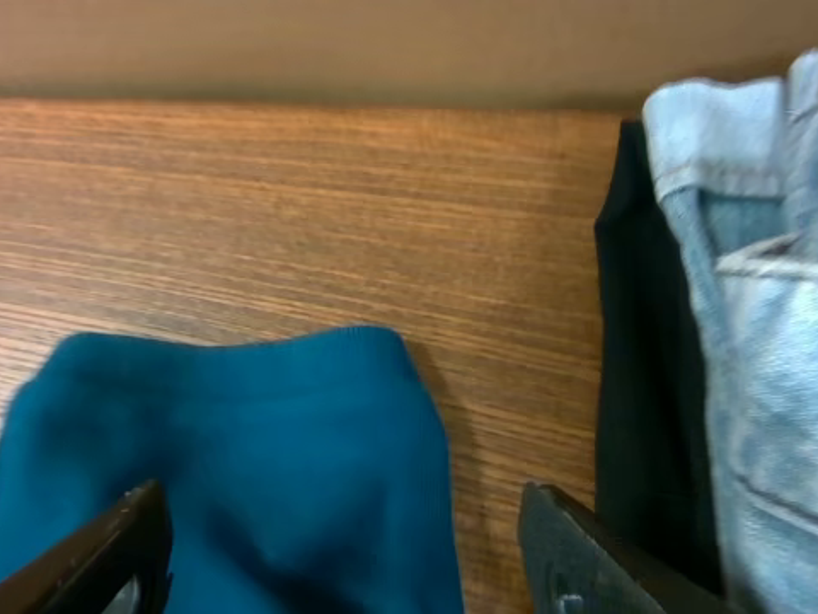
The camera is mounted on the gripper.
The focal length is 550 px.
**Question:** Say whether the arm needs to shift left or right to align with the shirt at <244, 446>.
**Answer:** My answer: left.

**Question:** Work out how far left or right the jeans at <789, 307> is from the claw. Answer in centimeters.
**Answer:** 6.9 cm to the right to line up with the jeans at <789, 307>.

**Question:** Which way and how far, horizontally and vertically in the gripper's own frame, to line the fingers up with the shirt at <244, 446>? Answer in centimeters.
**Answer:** The in-plane displacement from the gripper axis to the shirt at <244, 446> amounts to 3.3 cm to the left and 3.1 cm down.

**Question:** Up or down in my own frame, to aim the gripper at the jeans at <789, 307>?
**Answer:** To aim directly at the jeans at <789, 307>, the end effector must shift, in its own frame, up.

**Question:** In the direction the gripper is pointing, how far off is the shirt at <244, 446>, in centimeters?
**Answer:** The shirt at <244, 446> is 5.6 cm ahead.

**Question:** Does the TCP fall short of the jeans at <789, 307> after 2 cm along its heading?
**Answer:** no

